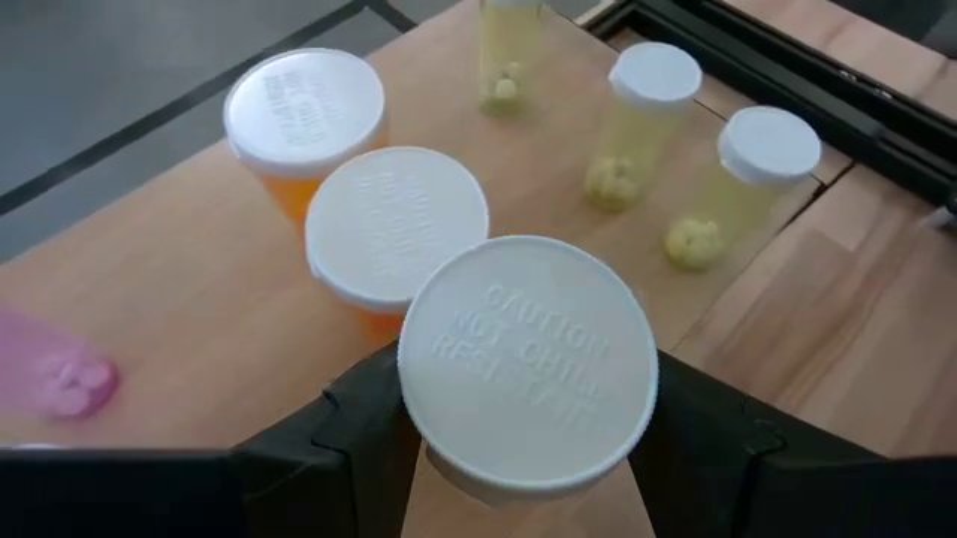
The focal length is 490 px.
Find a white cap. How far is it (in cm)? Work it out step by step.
Location: (527, 366)
Edges: (398, 365), (657, 365)
Apparent size = 657 - 398 = 259 px
True size ≈ 4.4 cm
Distance from the camera = focal length · true size / apparent size = 490 · 4.4 / 259 = 8.3 cm
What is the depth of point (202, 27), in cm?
170.7
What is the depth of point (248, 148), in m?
0.126
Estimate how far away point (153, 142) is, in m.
1.456
